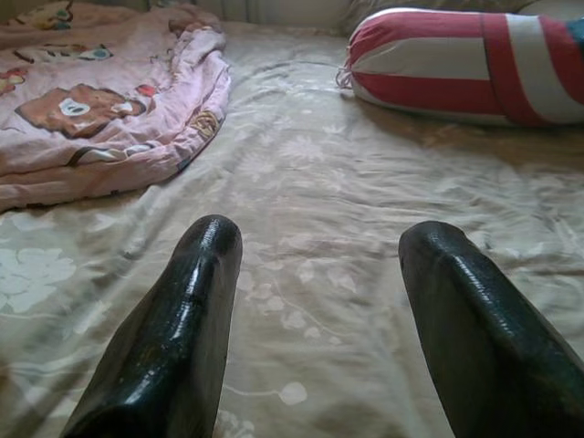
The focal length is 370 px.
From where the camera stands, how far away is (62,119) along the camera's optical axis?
2.189 feet

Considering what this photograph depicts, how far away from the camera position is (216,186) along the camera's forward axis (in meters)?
0.567

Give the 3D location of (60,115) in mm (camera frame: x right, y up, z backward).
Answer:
(-430, 196, -678)

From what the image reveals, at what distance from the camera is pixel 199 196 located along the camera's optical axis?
0.542 meters

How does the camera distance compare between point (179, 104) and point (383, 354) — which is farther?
point (179, 104)

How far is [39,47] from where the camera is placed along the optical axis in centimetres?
93.7

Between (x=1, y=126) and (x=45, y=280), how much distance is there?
1.281 ft

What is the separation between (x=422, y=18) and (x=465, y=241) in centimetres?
81.8

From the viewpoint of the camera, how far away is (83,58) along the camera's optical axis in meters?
0.919

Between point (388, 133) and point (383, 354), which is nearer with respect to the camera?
point (383, 354)

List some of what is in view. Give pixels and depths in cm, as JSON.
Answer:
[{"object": "beige floral sheet", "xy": [320, 209], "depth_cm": 54.4}]

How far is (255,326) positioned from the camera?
37.7cm

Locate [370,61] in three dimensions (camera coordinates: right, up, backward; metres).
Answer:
(0.169, 0.344, -0.786)

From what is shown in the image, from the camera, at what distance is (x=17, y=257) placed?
413 mm

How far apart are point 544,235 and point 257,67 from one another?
0.808 meters

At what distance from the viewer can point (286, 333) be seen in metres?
0.373

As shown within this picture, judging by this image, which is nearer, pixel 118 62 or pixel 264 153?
pixel 264 153

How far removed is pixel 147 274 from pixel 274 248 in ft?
0.502
